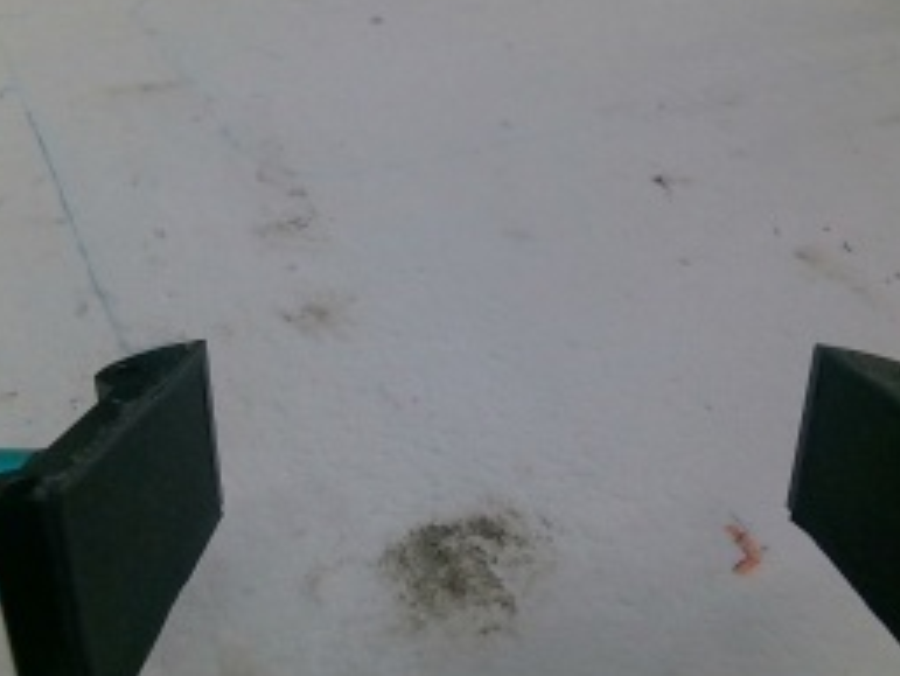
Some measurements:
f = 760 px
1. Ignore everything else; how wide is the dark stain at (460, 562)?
2.7 cm
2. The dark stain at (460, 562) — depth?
14.1 cm
